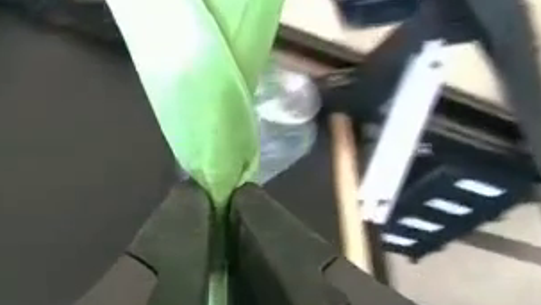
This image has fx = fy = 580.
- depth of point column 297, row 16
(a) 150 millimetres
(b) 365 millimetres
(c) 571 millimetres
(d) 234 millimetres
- c
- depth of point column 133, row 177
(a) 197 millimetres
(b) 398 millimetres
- b
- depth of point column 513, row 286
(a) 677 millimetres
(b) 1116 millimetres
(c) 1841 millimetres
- c
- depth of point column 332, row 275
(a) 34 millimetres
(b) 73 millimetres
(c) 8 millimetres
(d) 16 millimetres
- b
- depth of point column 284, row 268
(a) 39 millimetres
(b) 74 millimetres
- b
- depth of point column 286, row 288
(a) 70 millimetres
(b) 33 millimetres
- a
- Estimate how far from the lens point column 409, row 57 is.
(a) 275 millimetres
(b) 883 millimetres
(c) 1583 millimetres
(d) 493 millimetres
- d
